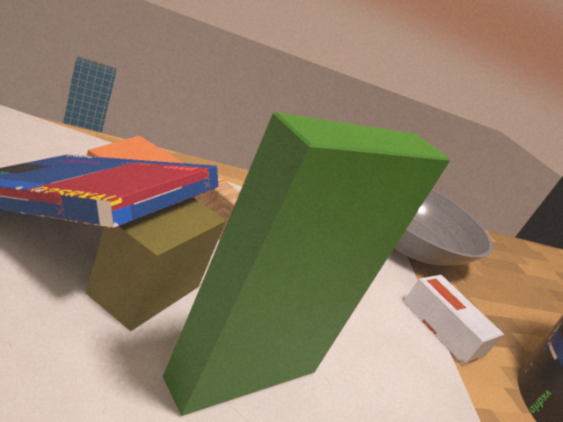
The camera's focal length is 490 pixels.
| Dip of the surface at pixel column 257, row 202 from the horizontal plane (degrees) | 90 |
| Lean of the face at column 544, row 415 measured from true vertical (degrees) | 4 |
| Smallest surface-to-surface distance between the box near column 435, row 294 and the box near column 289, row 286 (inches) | 4.4 |
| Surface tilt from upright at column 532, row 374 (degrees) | 4 |
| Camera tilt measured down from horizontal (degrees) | 27 |
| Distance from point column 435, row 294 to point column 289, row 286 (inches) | 6.8 |
